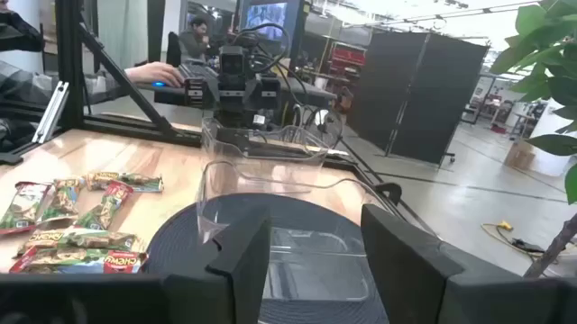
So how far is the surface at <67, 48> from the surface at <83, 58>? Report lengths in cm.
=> 4.4 centimeters.
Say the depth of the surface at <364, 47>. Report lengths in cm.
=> 460.5 centimeters.
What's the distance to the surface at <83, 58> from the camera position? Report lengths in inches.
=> 26.4 inches.
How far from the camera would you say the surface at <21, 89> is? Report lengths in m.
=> 0.686 meters.
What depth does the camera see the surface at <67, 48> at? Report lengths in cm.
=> 62.6 centimeters.
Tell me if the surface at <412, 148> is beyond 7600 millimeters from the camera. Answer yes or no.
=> No.
